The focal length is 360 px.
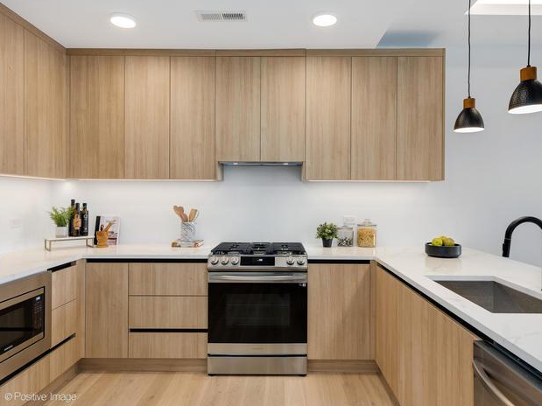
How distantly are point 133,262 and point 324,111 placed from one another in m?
1.90

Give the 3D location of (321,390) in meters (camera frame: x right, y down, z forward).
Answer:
(0.35, 1.30, 2.48)

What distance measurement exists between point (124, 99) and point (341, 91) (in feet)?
5.83

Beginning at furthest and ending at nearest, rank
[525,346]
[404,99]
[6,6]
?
[404,99]
[6,6]
[525,346]

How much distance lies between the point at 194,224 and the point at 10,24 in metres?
1.90

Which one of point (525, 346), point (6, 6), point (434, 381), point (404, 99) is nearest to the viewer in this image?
point (525, 346)

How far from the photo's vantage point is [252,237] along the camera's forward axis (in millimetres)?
3282

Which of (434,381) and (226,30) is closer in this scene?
(434,381)

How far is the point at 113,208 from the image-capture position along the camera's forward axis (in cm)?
328

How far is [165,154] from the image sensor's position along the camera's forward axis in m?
2.96

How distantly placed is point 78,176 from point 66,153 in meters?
0.21

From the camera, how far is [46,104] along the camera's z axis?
2723 mm

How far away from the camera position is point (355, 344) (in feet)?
8.75

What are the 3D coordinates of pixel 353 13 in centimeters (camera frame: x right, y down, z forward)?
(54, -125, 237)

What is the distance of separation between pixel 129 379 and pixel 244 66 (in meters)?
2.56

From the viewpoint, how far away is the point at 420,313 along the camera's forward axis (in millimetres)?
1766

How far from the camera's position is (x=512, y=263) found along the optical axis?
2.27 metres

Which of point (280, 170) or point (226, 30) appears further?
point (280, 170)

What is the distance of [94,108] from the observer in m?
2.96

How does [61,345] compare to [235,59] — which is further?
[235,59]

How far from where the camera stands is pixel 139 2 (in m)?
2.25

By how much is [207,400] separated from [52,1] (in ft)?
8.90

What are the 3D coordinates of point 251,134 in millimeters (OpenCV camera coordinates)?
(-158, -563, 2944)
